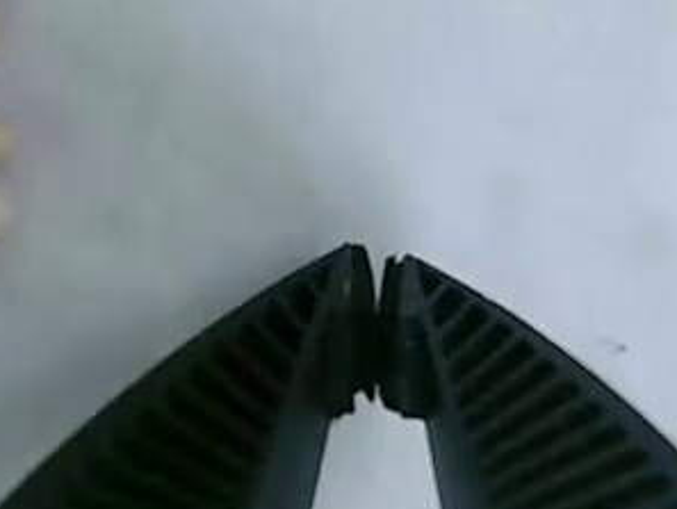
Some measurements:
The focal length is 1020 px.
* **further back: pixel x=71, y=423 or pixel x=99, y=487:** Pixel x=71, y=423
* **distance from pixel x=580, y=259 to pixel x=609, y=297:** 0.008 m
* **pixel x=87, y=76 camera range:** 0.139 m
* **distance from camera to pixel x=409, y=462:** 0.156 m
